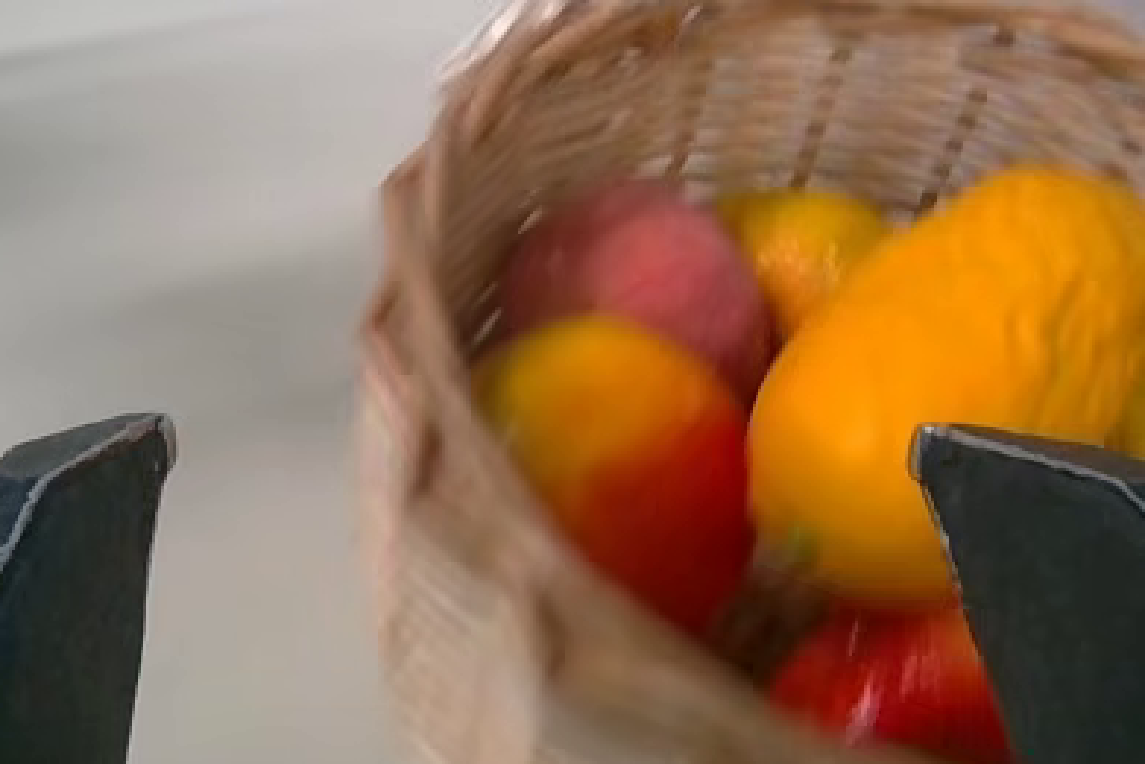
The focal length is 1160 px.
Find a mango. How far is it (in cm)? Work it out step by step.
Pixel: (625, 431)
Opposite edges: (551, 325), (735, 589)
Apparent span = √((735 - 551)² + (589 - 325)²) = 322 px
True span ≈ 5.8 cm
Distance = focal length × true span / apparent span = 1160 × 5.8 / 322 = 20.9 cm
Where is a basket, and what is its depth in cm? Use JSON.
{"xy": [598, 753], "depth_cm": 15.6}
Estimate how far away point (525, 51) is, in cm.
22.3
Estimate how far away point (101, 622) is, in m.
0.082
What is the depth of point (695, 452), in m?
0.204
